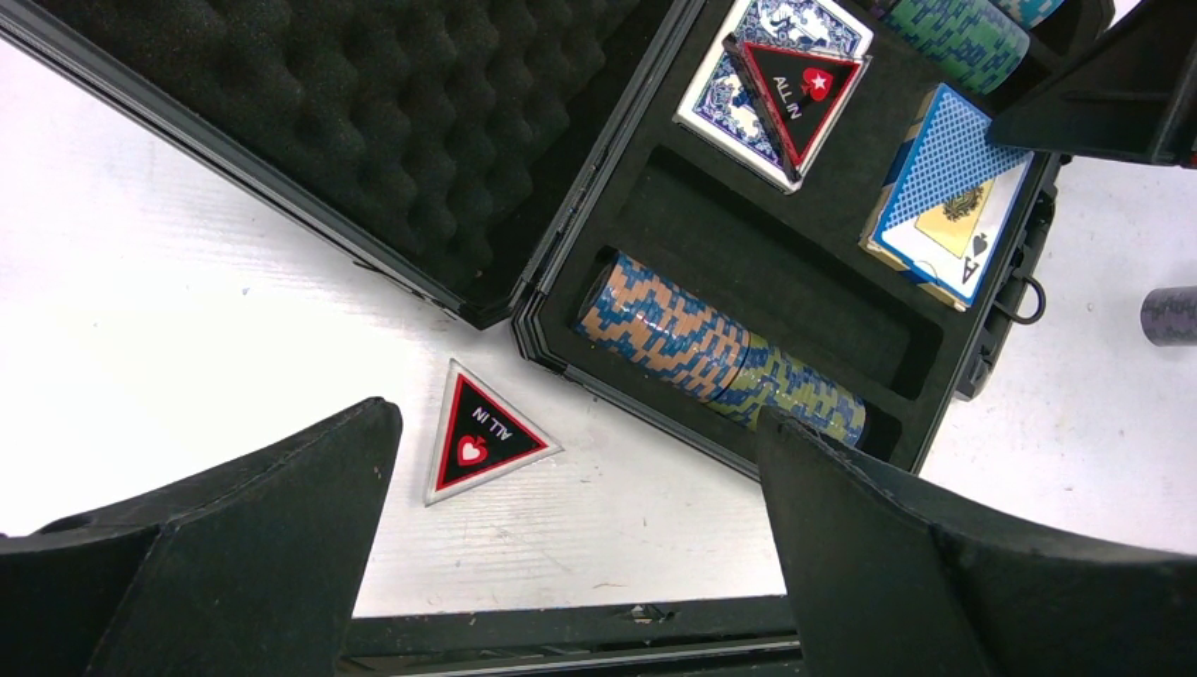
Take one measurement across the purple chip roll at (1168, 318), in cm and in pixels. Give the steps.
Physical span: about 3.9 cm
Edges: (1168, 288), (1168, 344)
Span in the image = 344 - 288 = 56 px
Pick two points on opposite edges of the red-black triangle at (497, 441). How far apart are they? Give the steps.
Physical span: about 4.8 cm
Edges: (446, 431), (543, 451)
Span in the image = sqrt((543 - 446)^2 + (451 - 431)^2) = 99 px
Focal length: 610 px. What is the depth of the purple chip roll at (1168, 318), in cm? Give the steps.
Distance = focal length * physical span / span in the image = 610 * 3.9 / 56 = 42.5 cm
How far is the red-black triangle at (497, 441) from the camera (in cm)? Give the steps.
Distance = focal length * physical span / span in the image = 610 * 4.8 / 99 = 29.6 cm
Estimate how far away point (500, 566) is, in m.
0.304
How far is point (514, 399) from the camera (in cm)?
30.7
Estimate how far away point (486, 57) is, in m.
0.226
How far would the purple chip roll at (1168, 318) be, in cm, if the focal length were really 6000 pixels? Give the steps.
Distance = focal length * physical span / span in the image = 6000 * 3.9 / 56 = 417.9 cm
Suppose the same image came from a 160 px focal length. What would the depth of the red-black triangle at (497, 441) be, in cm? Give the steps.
Distance = focal length * physical span / span in the image = 160 * 4.8 / 99 = 7.8 cm
